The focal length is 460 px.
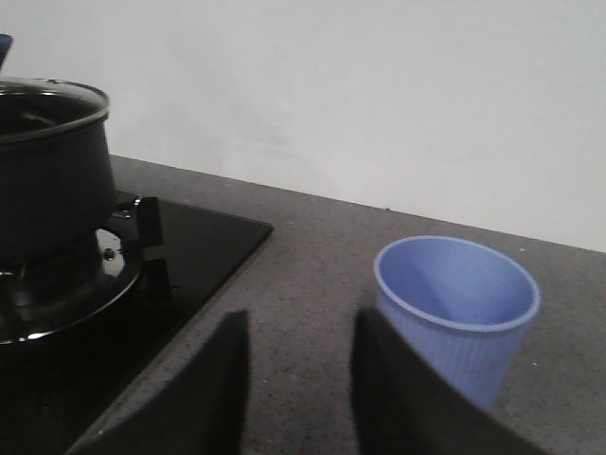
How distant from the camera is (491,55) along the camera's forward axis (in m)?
0.434

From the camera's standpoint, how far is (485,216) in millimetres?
503

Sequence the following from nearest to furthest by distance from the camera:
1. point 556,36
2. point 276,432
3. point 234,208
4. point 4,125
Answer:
point 276,432, point 4,125, point 556,36, point 234,208

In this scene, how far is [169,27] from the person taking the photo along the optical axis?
0.549 m

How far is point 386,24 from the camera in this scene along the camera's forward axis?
18.05 inches

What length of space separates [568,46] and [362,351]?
41.8 centimetres

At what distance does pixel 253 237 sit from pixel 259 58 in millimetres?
206

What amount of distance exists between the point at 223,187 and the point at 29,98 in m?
0.258

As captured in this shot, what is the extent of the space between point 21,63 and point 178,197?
0.331 meters

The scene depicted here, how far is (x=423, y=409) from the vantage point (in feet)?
0.224

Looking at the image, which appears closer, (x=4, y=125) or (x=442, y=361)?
(x=442, y=361)

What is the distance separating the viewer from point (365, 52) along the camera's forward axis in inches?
18.76

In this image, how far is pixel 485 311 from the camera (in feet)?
0.893

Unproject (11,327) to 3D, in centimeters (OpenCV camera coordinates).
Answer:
(-20.5, 7.6, 32.6)

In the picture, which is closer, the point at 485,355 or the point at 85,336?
the point at 485,355

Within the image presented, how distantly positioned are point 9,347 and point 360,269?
28.3 cm

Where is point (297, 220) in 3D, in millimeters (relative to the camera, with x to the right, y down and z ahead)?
(-10, 3, 515)

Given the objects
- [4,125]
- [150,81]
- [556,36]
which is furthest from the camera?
[150,81]

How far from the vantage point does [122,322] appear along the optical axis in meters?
0.350

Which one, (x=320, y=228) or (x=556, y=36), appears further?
(x=320, y=228)

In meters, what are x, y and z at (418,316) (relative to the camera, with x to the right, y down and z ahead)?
(0.052, 0.046, 0.216)

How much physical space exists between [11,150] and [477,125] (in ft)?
1.299

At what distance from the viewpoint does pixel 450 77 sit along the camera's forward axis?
45.5cm
